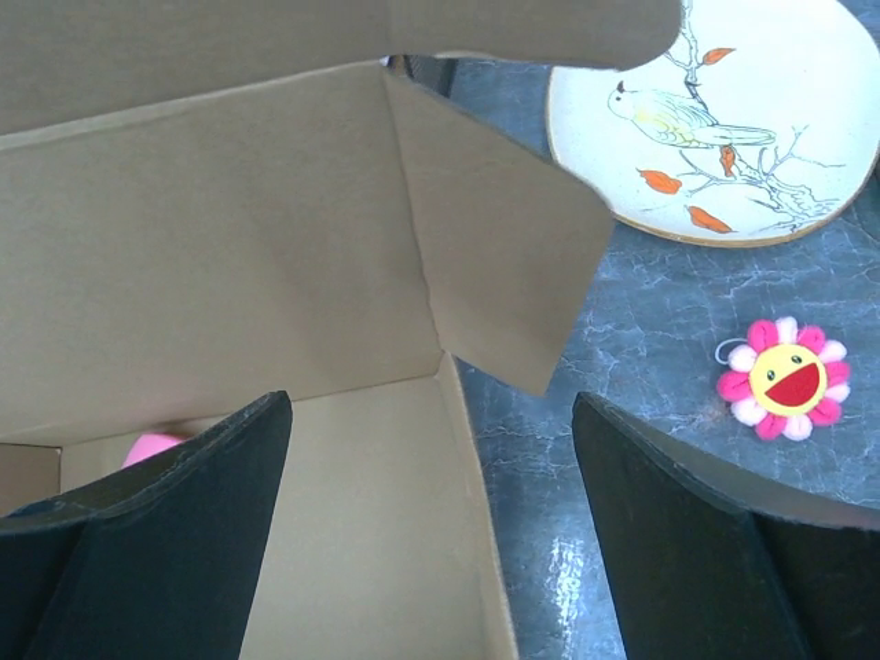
direction to move the plain brown paper box @ x=237, y=223 to reach the flower toy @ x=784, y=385, left or right: right
toward the plain brown paper box @ x=237, y=223, the camera-relative depth direction for the flower toy: closer
The way the plain brown paper box @ x=237, y=223 must go, vertically in the frame, to land at the flower toy is down.
